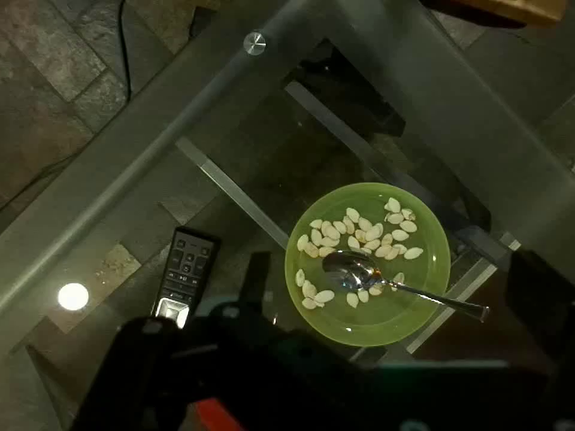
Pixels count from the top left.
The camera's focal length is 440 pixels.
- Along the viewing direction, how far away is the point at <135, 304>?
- It's 147.6 centimetres away.
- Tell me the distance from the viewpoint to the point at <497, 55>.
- Looks like 130.9 centimetres.
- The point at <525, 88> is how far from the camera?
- Maybe 132.2 centimetres.
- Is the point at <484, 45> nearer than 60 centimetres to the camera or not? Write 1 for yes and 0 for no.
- 0
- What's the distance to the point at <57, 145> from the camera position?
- It's 136.9 centimetres away.
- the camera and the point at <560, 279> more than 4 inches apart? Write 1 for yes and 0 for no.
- 1
